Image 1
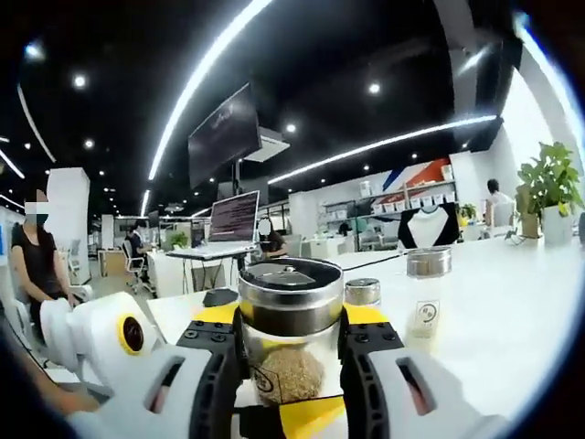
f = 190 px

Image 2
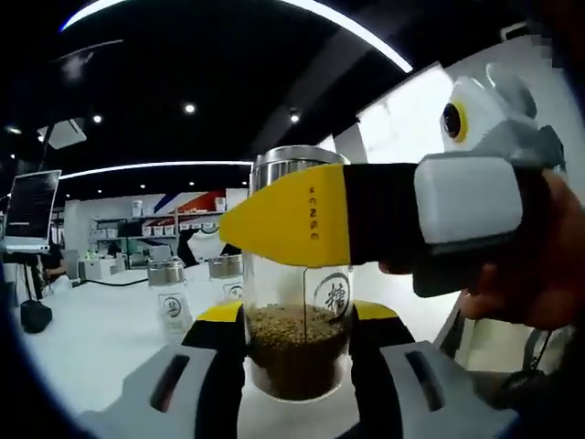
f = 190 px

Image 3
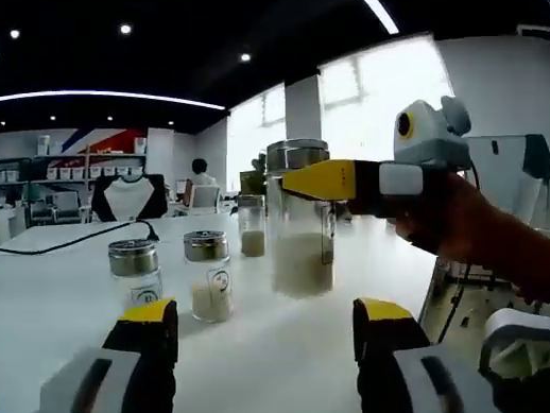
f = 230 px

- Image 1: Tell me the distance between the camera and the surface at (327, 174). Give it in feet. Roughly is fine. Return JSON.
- {"answer_ft": 19}
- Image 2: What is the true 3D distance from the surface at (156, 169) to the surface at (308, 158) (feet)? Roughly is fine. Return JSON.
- {"answer_ft": 17}
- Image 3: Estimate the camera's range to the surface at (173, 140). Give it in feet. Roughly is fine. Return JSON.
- {"answer_ft": 16}
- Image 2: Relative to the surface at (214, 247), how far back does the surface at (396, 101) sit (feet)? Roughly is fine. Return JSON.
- {"answer_ft": 3}
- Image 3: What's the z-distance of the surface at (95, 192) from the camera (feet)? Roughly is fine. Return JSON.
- {"answer_ft": 3}
